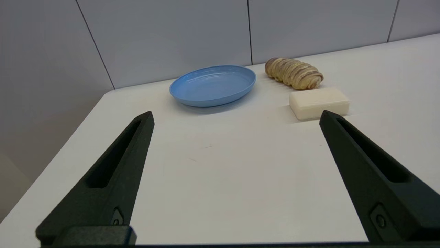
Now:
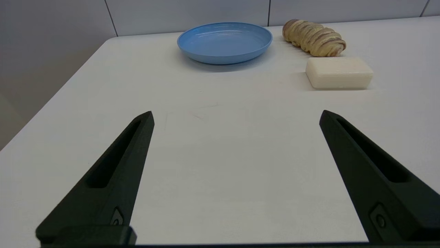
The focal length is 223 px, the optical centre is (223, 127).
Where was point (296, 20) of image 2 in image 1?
[276, 59]
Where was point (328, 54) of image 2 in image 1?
[309, 86]
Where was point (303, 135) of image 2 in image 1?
[292, 166]
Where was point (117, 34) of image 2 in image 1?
[114, 87]
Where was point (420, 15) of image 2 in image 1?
[387, 40]
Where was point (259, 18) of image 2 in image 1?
[242, 59]
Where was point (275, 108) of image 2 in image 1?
[264, 143]
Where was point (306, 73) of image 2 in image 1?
[290, 106]
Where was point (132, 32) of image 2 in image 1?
[128, 84]
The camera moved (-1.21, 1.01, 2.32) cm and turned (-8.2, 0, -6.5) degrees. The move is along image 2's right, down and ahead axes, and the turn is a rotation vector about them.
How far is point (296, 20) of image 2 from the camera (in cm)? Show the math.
Same point in image 1: (276, 59)
Lens distortion: small
Corrected for the turn = (276, 59) rotated by (8.2, 0, 6.5) degrees = (289, 29)
Parallax in y = 29 - 20 = 9 px, too small to triangulate
Depth by eye ~ 48.0 cm
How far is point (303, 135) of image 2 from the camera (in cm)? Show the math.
Same point in image 1: (292, 166)
Lens distortion: small
Corrected for the turn = (292, 166) rotated by (8.2, 0, 6.5) degrees = (288, 141)
Parallax in x = 288 - 303 = -15 px
Pixels from centre = 288 - 223 = 65 px
Depth = (focal length * move right - pixels from centre * move ahead) / parallax = (223 * (-1.21) - 65 * 2.32) / (-15) = (-269.83 - 150.8) / (-15) = -420.63 / (-15) = 28.0 cm
